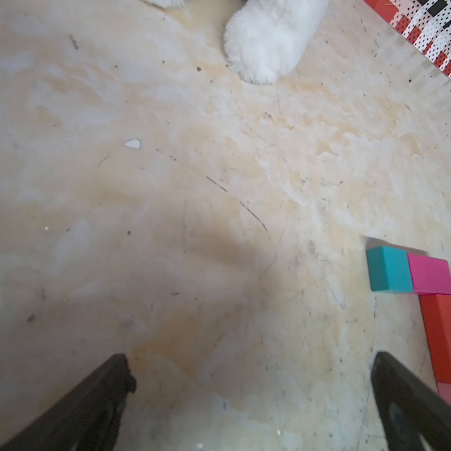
Q1. Quick check: width of the teal block seen at (389, 267)?
A: 3.2 centimeters B: 2.1 centimeters
A1. A: 3.2 centimeters

Q2. Estimate how far from the lens the teal block seen at (389, 267) is.
A: 18.2 centimeters B: 32.3 centimeters
A2. A: 18.2 centimeters

Q3. From the camera, how far is the red-orange block seen at (449, 354)?
A: 41.5 centimeters B: 8.7 centimeters C: 19.0 centimeters
A3. C: 19.0 centimeters

Q4. What is the distance between the magenta block seen at (429, 270) and the teal block seen at (389, 267), measured point to point?
A: 5.4 centimeters B: 11.4 centimeters
A4. A: 5.4 centimeters

